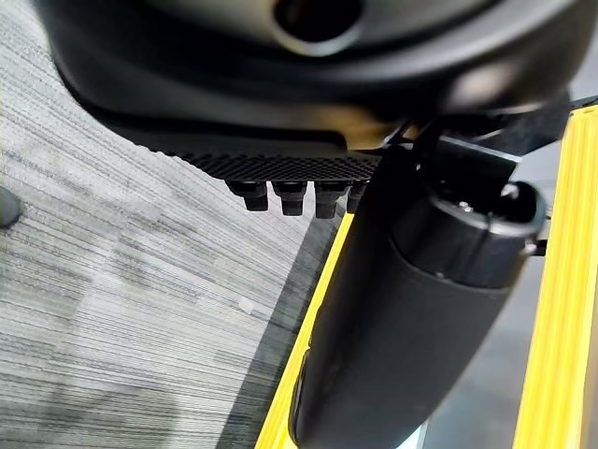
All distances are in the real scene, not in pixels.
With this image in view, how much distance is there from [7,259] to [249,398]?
1.825 ft

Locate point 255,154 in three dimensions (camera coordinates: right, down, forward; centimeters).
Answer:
(-1.6, -2.1, 7.6)

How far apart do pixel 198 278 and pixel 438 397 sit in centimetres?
61.7

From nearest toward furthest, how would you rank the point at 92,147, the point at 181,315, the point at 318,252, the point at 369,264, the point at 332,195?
the point at 369,264 < the point at 332,195 < the point at 92,147 < the point at 181,315 < the point at 318,252

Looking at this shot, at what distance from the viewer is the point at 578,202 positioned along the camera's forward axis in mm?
394

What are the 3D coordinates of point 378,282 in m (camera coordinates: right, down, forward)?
(0.015, 0.011, 0.064)

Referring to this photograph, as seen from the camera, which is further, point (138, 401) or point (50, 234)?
point (138, 401)

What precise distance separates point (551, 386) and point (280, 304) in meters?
0.568

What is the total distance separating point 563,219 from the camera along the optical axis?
39.8 centimetres

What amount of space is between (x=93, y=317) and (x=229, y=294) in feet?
0.832

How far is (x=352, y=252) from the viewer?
7.2 centimetres

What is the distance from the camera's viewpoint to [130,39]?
42 millimetres

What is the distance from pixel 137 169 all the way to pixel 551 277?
70.5cm

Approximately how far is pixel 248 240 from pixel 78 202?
1.089ft

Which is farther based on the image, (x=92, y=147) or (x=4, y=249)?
(x=92, y=147)

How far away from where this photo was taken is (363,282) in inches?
2.65

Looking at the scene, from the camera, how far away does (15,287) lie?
0.436 m

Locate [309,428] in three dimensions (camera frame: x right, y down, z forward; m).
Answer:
(-0.001, 0.058, 0.086)

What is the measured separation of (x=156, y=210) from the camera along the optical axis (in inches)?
22.28

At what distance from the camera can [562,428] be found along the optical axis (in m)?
0.311

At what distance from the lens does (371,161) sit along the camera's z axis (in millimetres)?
81

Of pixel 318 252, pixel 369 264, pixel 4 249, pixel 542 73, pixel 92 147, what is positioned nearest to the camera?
pixel 542 73

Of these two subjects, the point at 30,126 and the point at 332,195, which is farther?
the point at 30,126
